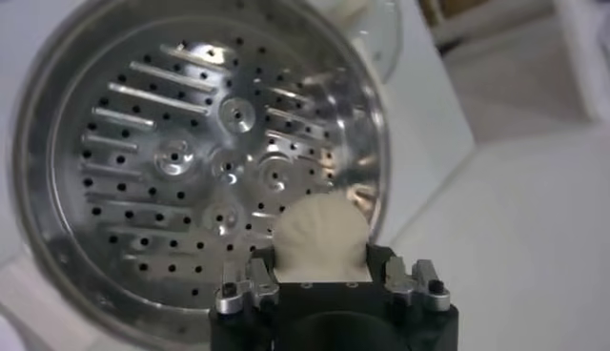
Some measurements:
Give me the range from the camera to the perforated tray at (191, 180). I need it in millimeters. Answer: 296 millimeters
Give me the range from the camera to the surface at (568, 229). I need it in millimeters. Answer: 455 millimeters
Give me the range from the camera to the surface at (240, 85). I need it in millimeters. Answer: 313 millimeters
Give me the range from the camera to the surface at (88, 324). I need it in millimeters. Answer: 219 millimeters
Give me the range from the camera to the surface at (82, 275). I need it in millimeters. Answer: 241 millimeters
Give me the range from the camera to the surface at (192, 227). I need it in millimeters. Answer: 300 millimeters
